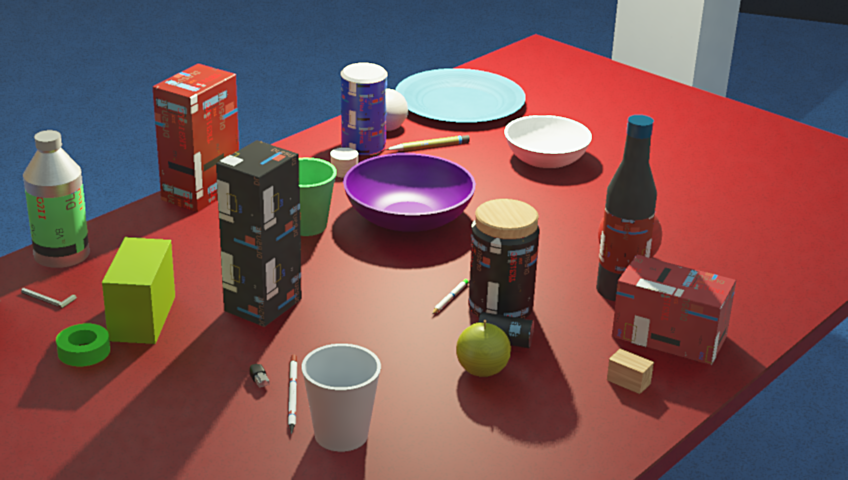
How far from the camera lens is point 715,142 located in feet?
6.68

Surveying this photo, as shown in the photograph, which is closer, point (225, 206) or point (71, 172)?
point (225, 206)

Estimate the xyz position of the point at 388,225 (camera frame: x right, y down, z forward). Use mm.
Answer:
(-46, -19, 1729)

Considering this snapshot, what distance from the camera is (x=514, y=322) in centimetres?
153.0

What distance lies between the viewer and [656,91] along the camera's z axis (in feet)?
7.21

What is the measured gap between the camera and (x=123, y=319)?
1.51 m

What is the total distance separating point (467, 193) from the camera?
1799 mm

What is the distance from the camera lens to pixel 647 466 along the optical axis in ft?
4.48

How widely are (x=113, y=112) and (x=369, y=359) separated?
7.904ft

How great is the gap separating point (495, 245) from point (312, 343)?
23.8 centimetres

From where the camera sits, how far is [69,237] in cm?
165.1

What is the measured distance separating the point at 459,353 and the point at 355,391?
0.611 feet

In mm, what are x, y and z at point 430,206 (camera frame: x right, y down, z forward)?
(9, -46, 1823)

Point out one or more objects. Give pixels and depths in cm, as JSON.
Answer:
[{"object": "pen", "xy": [450, 296], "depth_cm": 162.2}, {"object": "hex key", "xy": [49, 300], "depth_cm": 159.1}]

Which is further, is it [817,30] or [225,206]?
[817,30]

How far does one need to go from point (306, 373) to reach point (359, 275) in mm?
345

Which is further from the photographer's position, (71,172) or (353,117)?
(353,117)

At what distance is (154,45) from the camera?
13.211 feet
